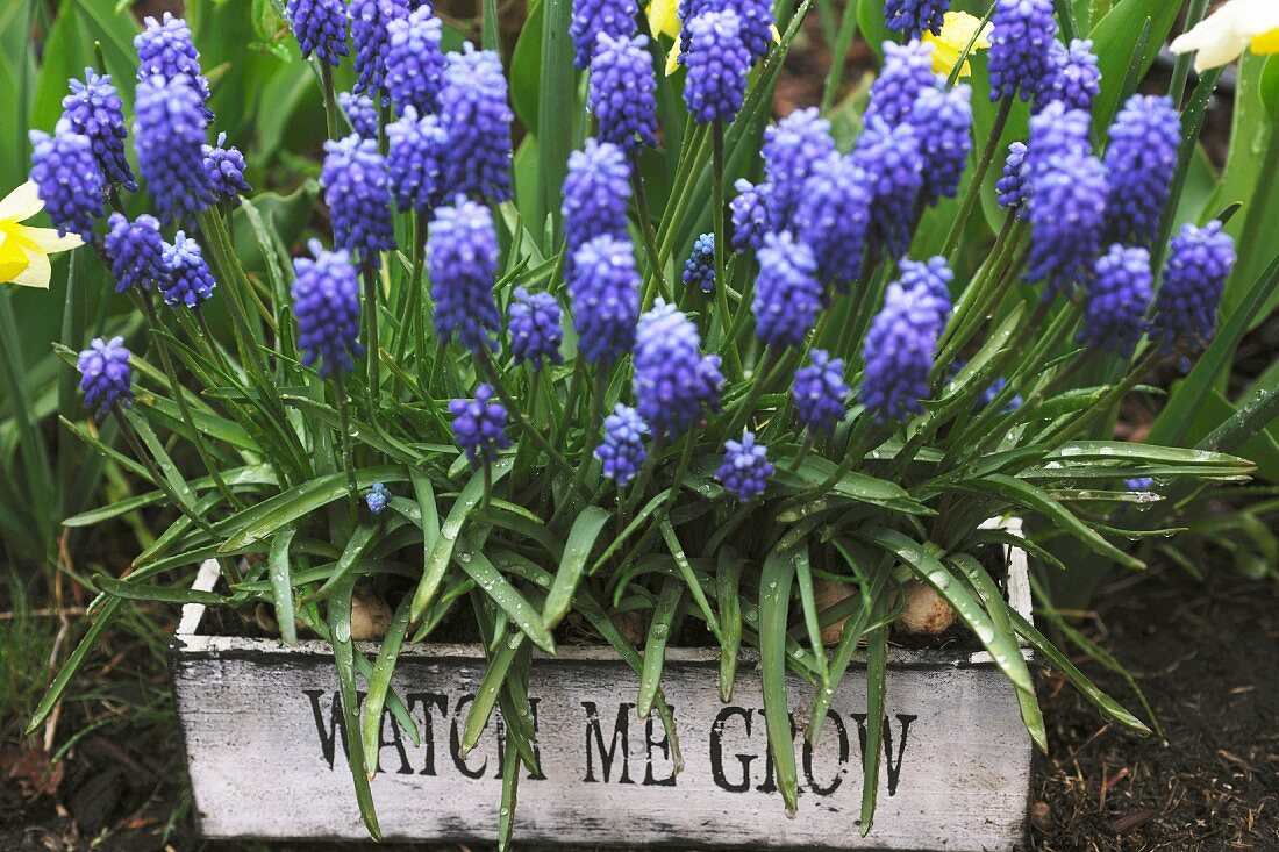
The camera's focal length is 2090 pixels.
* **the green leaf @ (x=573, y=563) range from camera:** 75.1 cm
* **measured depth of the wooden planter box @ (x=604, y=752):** 84.3 cm
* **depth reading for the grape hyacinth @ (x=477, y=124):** 67.1 cm
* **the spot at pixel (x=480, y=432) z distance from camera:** 71.1 cm
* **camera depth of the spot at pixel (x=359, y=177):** 68.7 cm
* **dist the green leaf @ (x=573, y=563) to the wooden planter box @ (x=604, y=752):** 12.4 cm
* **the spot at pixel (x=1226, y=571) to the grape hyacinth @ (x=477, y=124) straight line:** 56.3 cm
